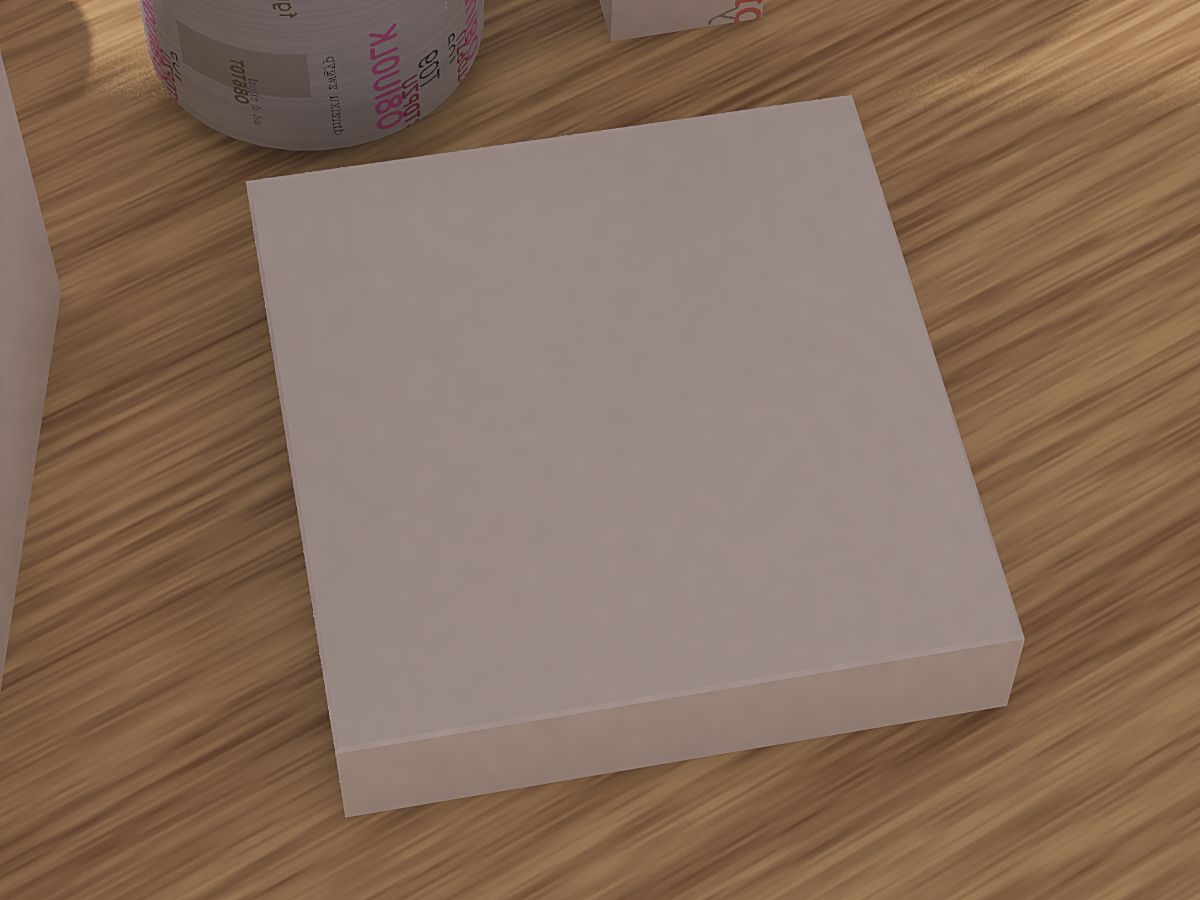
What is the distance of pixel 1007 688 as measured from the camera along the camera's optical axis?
54.4 cm

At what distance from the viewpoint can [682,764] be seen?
0.54 metres

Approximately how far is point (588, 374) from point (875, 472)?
0.06m

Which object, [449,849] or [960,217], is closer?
[449,849]

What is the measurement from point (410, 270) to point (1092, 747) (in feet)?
0.55

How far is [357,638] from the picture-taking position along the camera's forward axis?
1.726 feet

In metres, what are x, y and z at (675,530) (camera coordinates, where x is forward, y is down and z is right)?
(0.540, 0.016, 0.015)

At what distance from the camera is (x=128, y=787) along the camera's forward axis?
0.54 meters

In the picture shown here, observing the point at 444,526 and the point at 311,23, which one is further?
the point at 311,23

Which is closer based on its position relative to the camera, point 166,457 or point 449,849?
point 449,849

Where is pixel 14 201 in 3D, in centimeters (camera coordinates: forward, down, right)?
(55.7, -5.0, -11.7)

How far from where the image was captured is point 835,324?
56.8cm

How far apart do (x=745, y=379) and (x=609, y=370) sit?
0.090 feet

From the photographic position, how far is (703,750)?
1.775 feet

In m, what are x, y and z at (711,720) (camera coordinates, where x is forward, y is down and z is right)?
(0.531, 0.052, 0.021)

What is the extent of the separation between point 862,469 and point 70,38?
22.3 centimetres

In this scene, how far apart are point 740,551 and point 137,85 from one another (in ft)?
0.64

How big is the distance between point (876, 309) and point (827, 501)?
0.05 metres

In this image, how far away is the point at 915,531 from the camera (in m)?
0.54

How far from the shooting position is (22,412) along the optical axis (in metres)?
0.57

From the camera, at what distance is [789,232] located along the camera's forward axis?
0.58 meters
